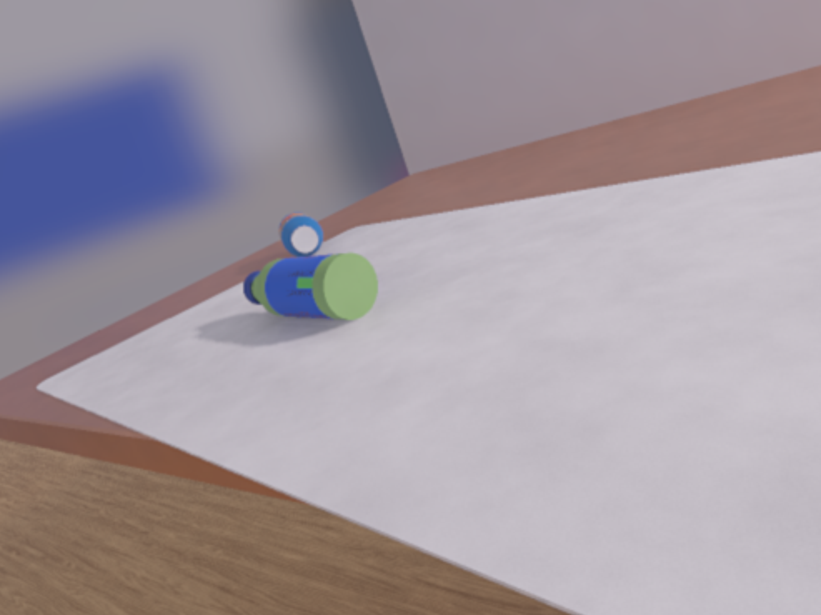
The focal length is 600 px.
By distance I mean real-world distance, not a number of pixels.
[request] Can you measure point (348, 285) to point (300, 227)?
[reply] 30.1 cm.
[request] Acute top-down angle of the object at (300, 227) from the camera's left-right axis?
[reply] 74°.
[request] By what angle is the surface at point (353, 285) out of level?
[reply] 90°.
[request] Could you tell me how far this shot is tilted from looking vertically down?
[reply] 73°.
